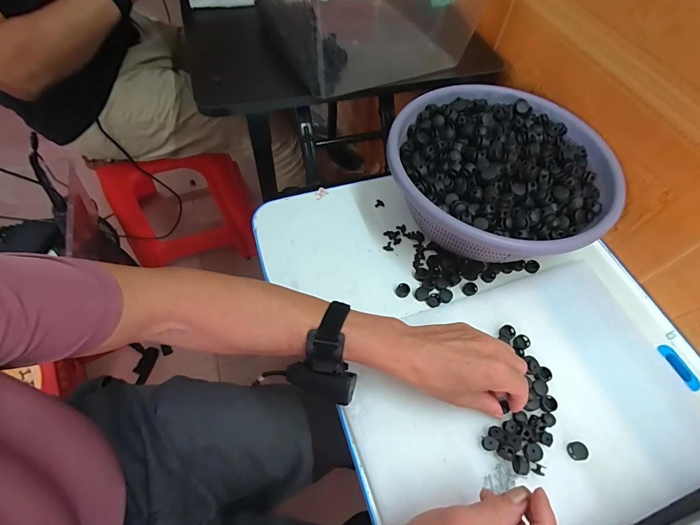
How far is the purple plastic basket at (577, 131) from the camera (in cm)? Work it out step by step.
Edges: (390, 173), (623, 173)
True span: about 32.4 cm
Span in the image = 623 - 390 = 233 px
Focal length: about 360 px
Depth = focal length * true span / span in the image = 360 * 32.4 / 233 = 50.1 cm
